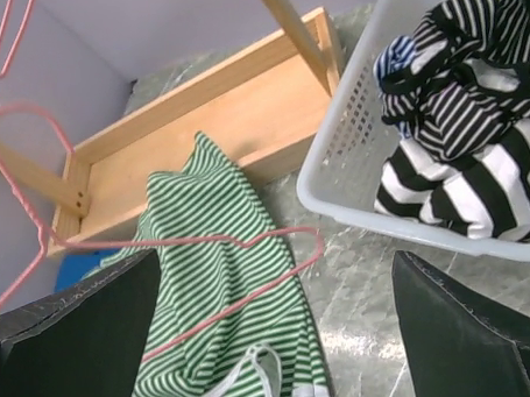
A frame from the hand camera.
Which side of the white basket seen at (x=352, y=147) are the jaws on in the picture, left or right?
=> left
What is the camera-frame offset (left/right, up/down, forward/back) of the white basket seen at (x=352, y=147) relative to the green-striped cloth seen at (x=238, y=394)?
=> 128 mm right, then 270 mm up, then 39 mm forward
